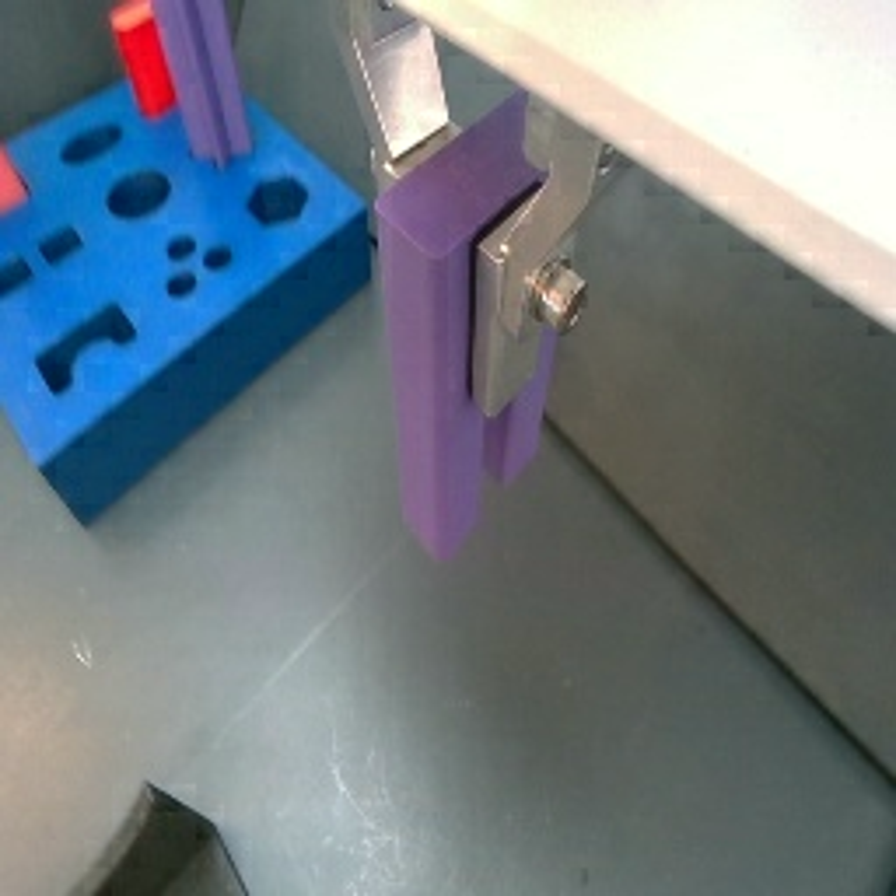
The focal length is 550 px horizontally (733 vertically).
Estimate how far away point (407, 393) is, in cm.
15.0
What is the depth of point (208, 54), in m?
0.352
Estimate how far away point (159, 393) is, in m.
0.316
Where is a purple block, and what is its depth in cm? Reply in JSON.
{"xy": [194, 33], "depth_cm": 33.6}
